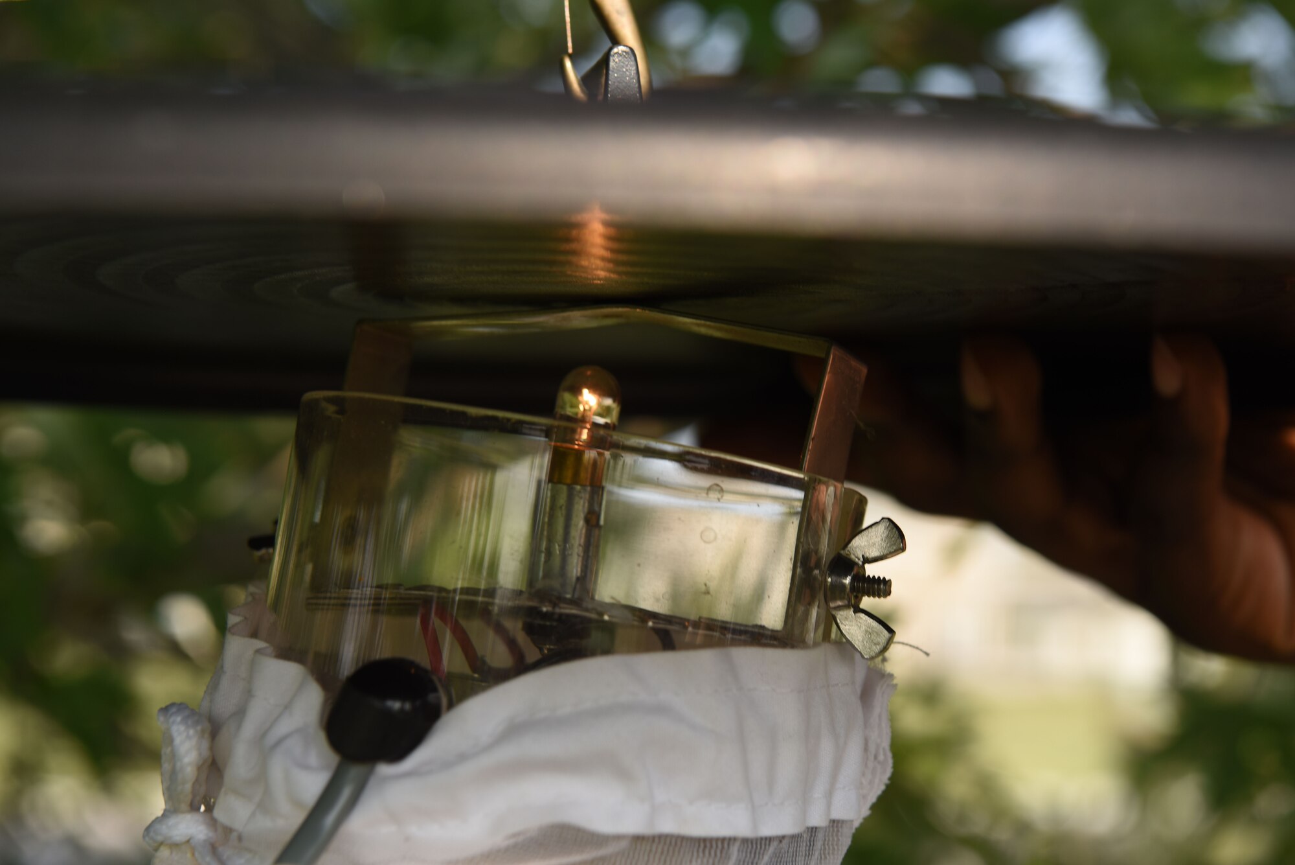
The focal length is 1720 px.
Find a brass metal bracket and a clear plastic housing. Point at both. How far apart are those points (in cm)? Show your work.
Brass metal bracket: pixel (825, 420), depth: about 29.5 cm
Clear plastic housing: pixel (529, 544), depth: about 27.4 cm
Difference in the image plane: about 5.3 cm
Depth difference = 29.5 - 27.4 = 2.1 cm
Straight-line distance = sqrt(difference in the image plane^2 + depth difference^2) = sqrt(5.3^2 + 2.1^2) = 5.7 cm
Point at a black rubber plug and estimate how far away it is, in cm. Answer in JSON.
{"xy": [384, 711], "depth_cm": 25.0}
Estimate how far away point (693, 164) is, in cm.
20.3
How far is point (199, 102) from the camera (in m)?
0.205
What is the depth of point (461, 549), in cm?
27.2
